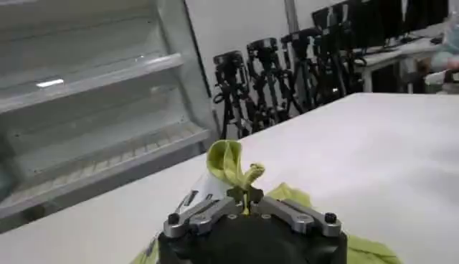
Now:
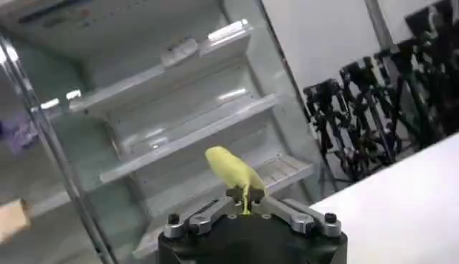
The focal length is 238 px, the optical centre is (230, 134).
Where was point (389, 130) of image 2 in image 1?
[282, 109]
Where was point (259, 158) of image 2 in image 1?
[162, 121]
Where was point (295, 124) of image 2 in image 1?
[198, 89]
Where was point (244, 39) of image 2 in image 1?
out of view
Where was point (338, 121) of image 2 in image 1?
[240, 93]
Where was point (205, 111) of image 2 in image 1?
[105, 63]
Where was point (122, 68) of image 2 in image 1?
out of view
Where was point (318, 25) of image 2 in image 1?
out of view
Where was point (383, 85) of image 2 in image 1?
[284, 67]
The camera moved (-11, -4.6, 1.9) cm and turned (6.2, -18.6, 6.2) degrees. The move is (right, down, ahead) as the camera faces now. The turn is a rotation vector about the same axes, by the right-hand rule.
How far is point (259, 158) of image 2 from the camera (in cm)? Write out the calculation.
In image 1: (162, 121)
Lens distortion: small
With the camera's turn undone = (162, 121) rotated by (-6.2, 18.6, -6.2) degrees = (241, 150)
Disparity in x = 241 - 259 = -18 px
Pixels from centre = 241 - 230 = 11 px
Depth = (focal length × move right - pixels from centre × move ahead) / disparity = (238 × (-11) - 11 × 1.9) / (-18) = (-2618 - 20.9) / (-18) = -2638.9 / (-18) = 146.6 cm
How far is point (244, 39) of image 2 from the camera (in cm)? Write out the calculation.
In image 1: out of view, so can't triangulate
Depth by eye ≈ 113.3 cm
